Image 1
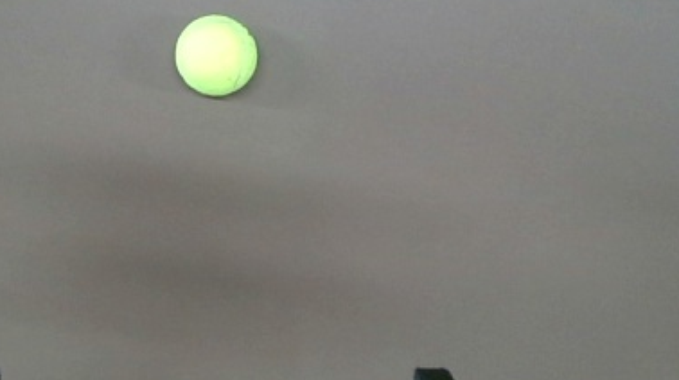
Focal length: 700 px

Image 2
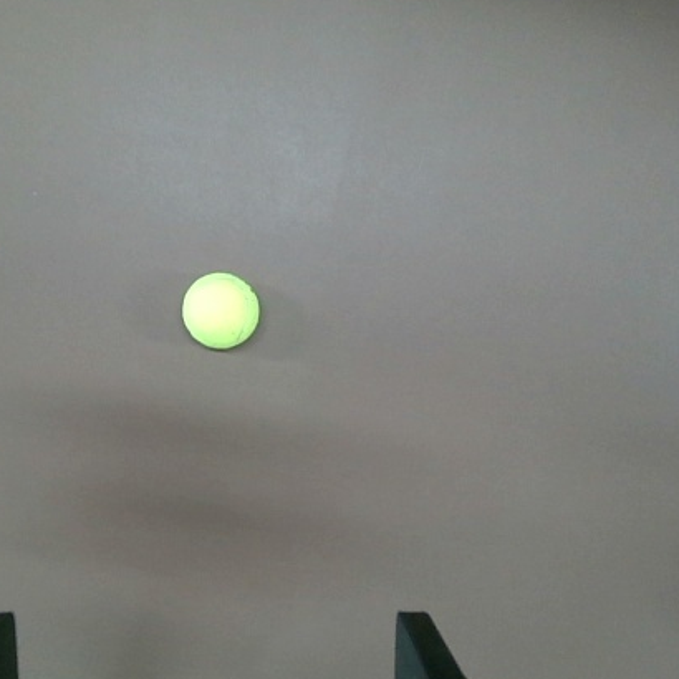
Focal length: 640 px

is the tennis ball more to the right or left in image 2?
Left
